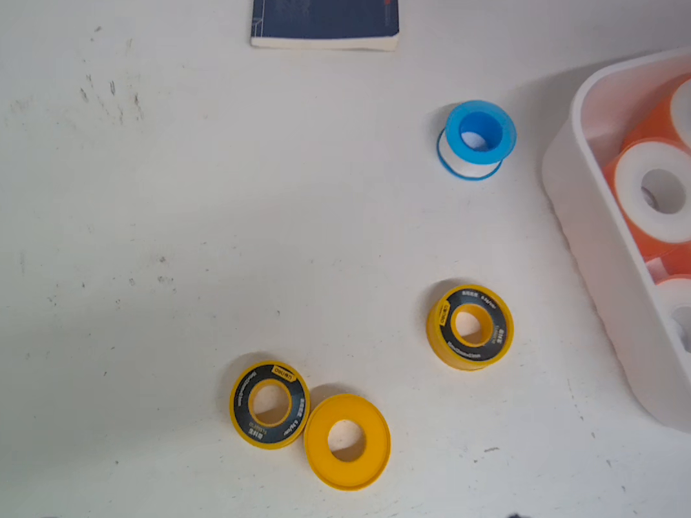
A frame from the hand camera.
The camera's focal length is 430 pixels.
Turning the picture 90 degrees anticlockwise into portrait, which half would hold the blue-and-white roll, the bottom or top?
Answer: Top
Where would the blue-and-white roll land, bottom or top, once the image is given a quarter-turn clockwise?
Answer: Bottom
